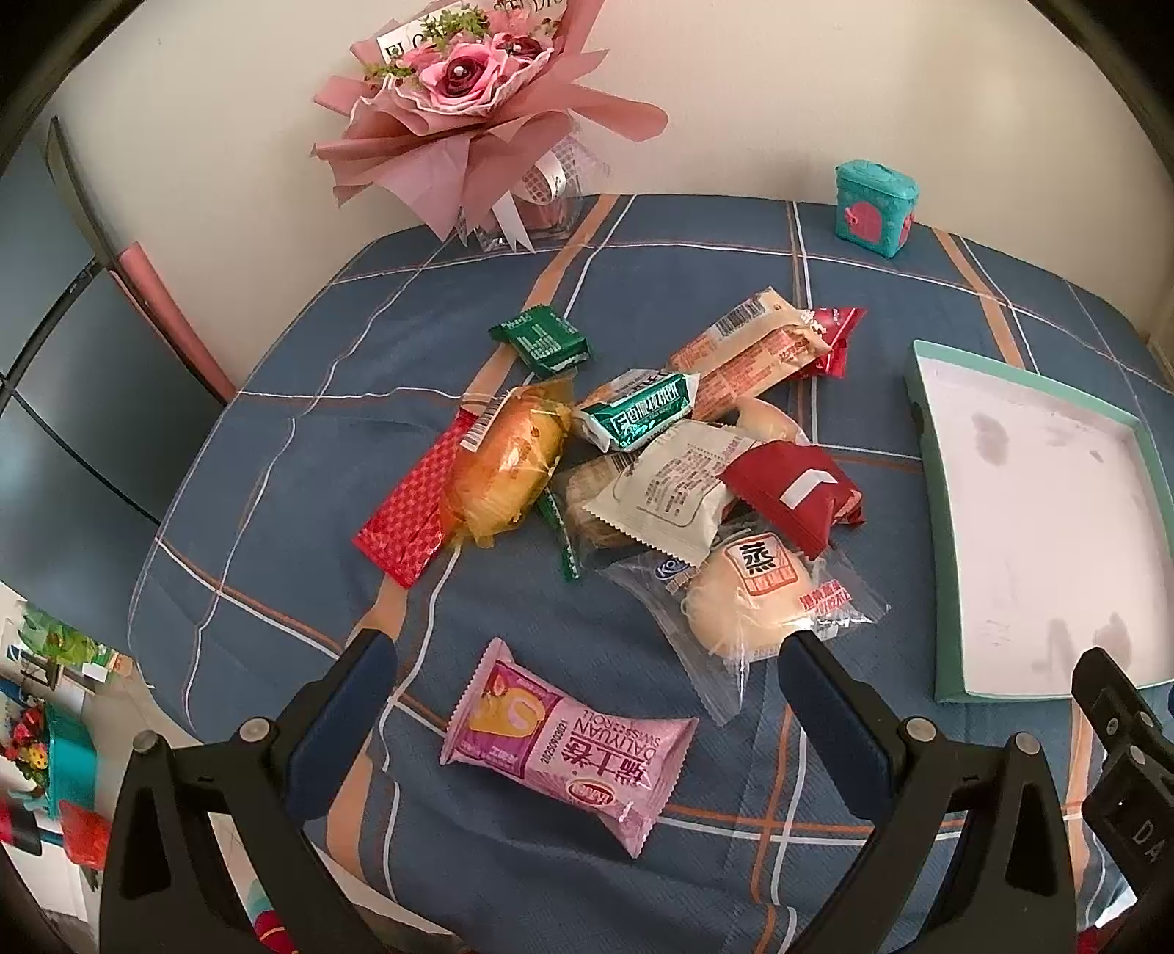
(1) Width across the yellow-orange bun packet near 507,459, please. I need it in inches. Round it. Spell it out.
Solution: Two inches.
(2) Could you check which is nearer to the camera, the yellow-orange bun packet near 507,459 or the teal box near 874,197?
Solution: The yellow-orange bun packet.
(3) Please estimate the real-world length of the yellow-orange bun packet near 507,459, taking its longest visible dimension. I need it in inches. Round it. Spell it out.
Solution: Four inches.
